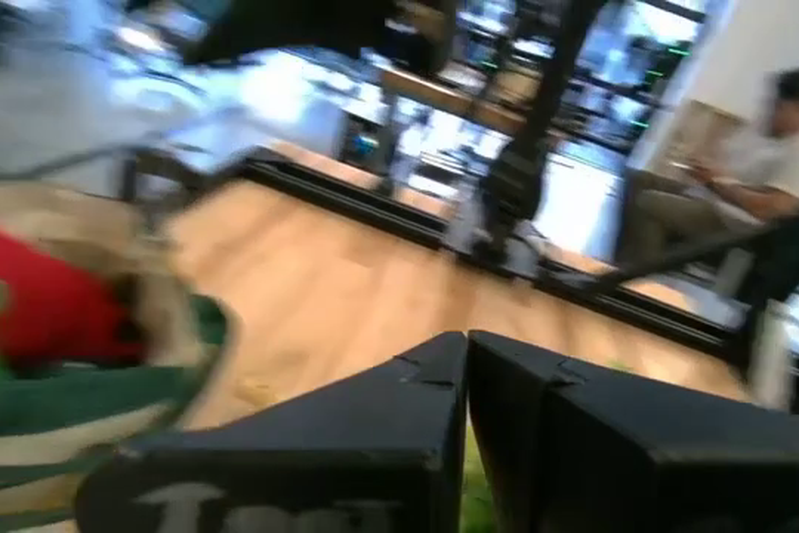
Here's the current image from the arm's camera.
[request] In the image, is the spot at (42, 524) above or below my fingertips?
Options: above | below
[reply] below
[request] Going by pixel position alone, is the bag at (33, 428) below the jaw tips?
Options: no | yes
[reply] yes
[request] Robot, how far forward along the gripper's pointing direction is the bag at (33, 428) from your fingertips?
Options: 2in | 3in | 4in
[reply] 2in
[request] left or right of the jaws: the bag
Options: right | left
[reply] left
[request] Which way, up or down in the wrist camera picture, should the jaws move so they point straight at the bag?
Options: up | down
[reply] down
